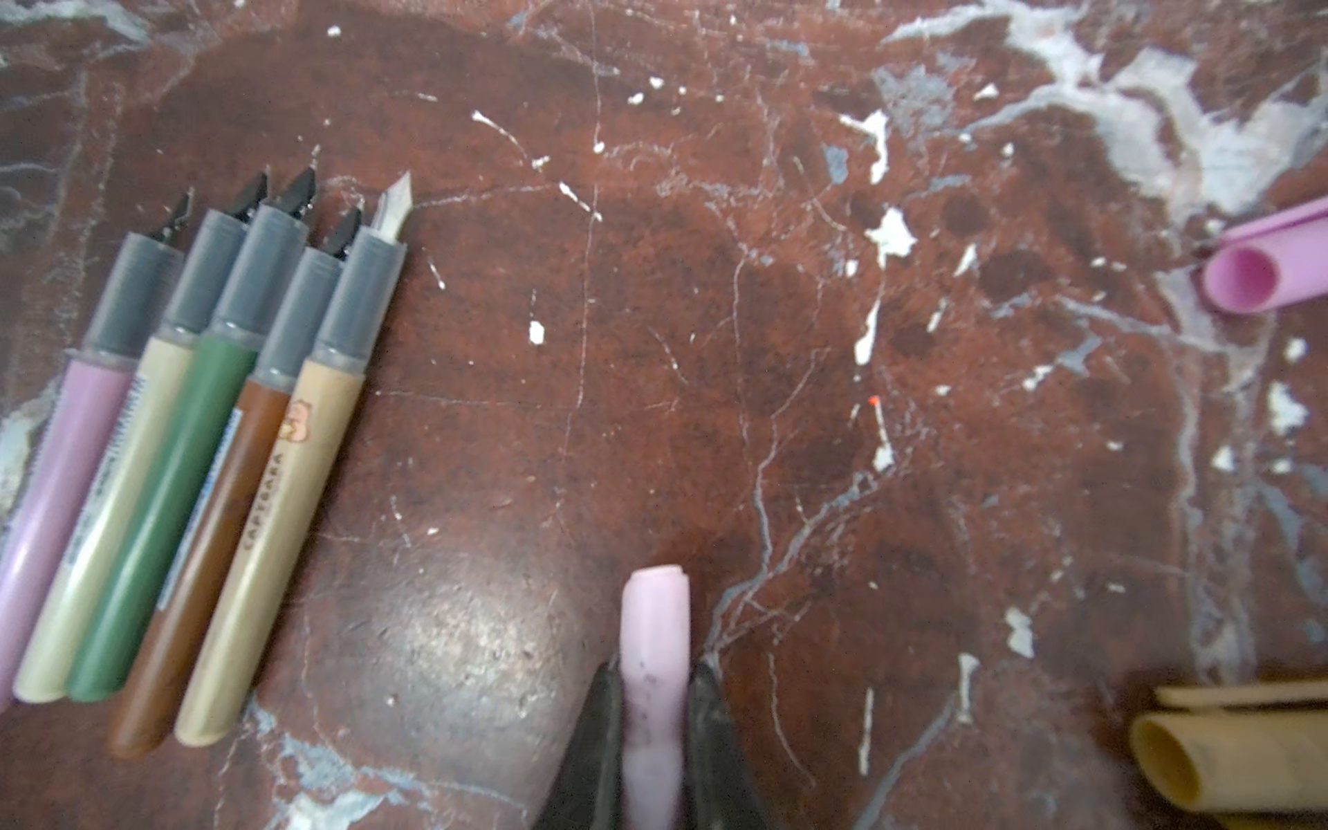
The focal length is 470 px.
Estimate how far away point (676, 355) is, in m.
0.11
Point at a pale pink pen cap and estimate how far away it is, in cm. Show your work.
Location: (652, 638)
Edges: (624, 697), (685, 697)
Size in the image = 685 - 624 = 61 px
Physical size: about 1.1 cm
Depth = focal length * physical size / size in the image = 470 * 1.1 / 61 = 8.5 cm
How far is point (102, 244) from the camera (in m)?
0.12
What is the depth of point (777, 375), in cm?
10.4
